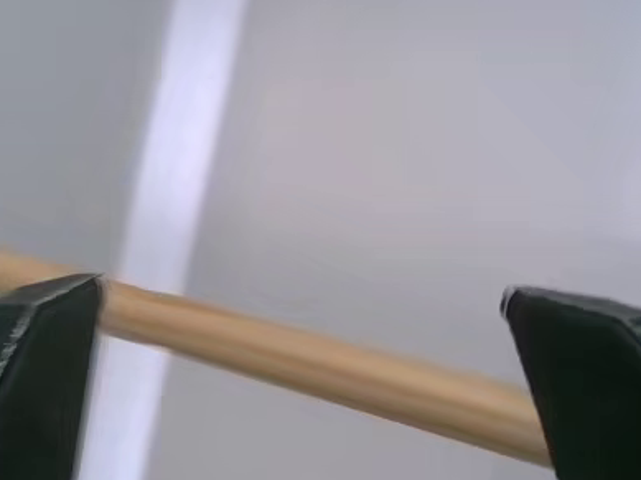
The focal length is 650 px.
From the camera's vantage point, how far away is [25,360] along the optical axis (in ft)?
0.218

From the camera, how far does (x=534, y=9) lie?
2.748ft

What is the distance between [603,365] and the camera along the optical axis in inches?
3.19

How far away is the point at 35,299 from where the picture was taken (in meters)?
0.078

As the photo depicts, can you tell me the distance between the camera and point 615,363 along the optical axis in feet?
0.259

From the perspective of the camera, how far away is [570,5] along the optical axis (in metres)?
0.830

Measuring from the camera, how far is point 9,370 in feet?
0.209
